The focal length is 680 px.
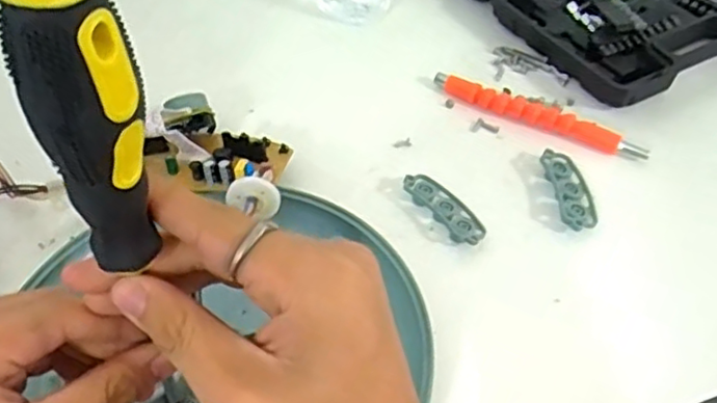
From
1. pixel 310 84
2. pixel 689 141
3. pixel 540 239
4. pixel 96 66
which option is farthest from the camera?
pixel 310 84

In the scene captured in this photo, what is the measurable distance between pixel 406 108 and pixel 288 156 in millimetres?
111

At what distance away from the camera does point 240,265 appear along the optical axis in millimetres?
218

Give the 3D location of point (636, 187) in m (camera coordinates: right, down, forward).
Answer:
(0.192, -0.010, 0.468)

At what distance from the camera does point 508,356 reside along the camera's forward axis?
1.276 ft

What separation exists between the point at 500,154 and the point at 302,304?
31.6cm

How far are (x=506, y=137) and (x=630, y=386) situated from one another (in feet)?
0.66

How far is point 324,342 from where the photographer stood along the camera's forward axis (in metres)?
0.21

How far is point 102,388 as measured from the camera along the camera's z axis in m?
0.26

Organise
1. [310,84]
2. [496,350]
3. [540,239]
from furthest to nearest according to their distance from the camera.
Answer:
[310,84], [540,239], [496,350]

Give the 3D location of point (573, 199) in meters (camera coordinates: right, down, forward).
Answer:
(0.144, -0.001, 0.454)

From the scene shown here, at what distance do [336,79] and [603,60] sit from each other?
21.7cm

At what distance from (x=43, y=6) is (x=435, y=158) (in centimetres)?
36.8

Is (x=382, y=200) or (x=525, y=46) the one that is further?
(x=525, y=46)

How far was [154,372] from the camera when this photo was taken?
274mm

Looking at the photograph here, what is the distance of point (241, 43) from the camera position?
596 mm

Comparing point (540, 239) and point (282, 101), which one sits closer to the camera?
point (540, 239)

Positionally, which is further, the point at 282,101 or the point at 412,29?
the point at 412,29

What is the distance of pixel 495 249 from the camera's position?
17.29 inches

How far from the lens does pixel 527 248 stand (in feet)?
1.44

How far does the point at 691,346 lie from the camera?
389 millimetres

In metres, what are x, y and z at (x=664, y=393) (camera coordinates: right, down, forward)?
(0.167, 0.105, 0.370)

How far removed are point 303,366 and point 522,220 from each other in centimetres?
27.2
